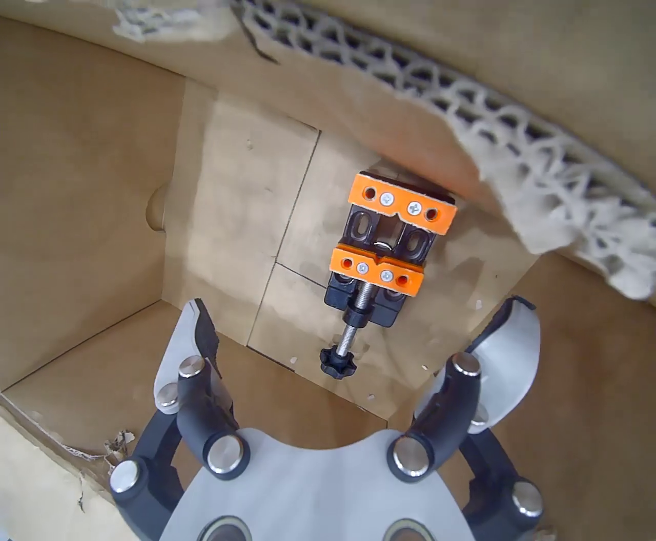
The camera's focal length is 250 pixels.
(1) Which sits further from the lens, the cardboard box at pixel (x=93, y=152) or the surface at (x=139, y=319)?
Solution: surface at (x=139, y=319)
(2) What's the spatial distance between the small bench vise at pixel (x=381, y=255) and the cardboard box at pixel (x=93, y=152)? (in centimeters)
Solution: 19.5
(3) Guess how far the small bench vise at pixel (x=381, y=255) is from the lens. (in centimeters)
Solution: 16.0
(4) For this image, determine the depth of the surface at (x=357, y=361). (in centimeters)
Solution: 24.7
